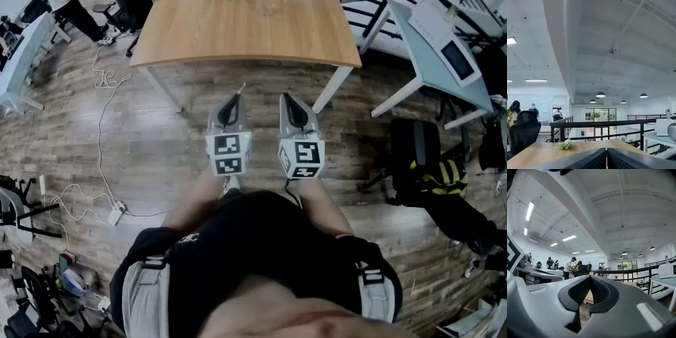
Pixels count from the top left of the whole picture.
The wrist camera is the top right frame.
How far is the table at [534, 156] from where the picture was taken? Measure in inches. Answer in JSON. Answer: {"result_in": 24.4}
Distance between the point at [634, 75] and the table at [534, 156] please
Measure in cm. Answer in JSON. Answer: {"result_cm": 609.5}
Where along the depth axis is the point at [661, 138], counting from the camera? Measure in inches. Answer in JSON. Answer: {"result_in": 36.6}
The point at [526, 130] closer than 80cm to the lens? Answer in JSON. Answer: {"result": false}
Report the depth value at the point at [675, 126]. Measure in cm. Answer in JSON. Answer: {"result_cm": 9.2}
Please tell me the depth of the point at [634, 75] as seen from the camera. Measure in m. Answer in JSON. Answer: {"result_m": 5.568}
